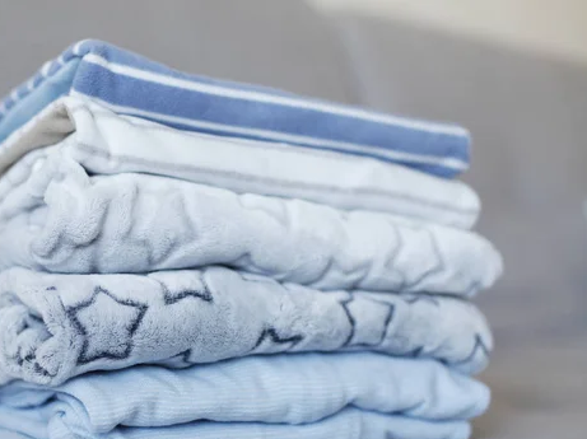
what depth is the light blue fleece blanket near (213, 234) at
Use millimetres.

About 626 millimetres.

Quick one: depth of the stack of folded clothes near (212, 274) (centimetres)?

The stack of folded clothes near (212, 274) sits about 63.3 centimetres away.

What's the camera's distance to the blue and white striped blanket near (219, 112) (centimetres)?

It's 67.6 centimetres away.

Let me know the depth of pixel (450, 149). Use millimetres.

The depth is 771 millimetres.

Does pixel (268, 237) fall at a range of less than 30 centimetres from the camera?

no

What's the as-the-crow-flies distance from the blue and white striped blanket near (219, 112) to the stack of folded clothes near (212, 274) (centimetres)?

The distance is about 9.5 centimetres.

